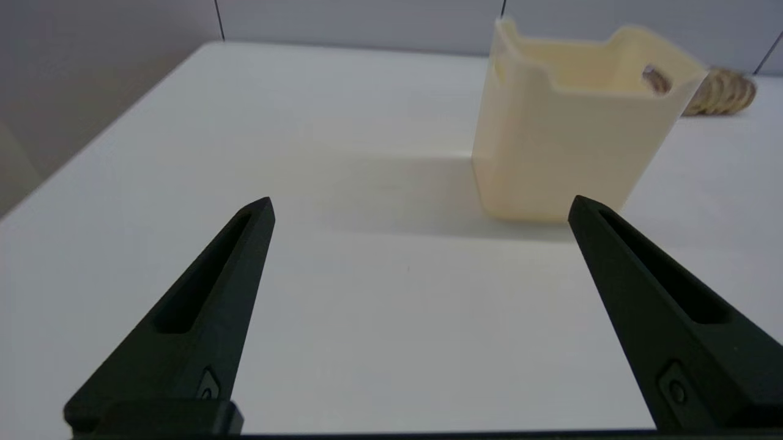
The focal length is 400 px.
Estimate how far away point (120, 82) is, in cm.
58.5
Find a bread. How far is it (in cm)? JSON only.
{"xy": [722, 91], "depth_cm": 45.6}
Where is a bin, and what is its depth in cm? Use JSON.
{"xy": [575, 128], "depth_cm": 25.5}
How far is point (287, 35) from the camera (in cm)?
57.8
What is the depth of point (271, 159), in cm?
35.9
